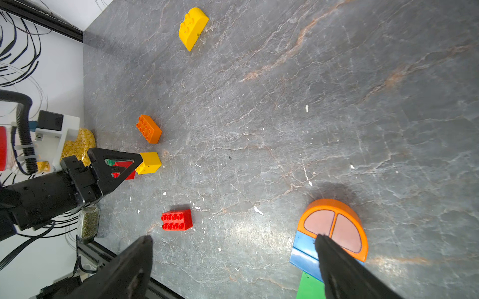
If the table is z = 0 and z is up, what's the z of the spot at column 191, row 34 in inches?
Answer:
~0.6 inches
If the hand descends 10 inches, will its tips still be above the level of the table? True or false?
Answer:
false
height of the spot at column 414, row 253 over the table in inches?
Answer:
~0.0 inches
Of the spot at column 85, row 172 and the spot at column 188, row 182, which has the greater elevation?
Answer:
the spot at column 85, row 172
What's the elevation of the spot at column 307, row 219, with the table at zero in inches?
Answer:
~1.2 inches
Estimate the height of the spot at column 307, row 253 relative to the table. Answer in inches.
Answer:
~1.2 inches
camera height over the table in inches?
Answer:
~9.1 inches
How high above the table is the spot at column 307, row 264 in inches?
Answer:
~1.2 inches
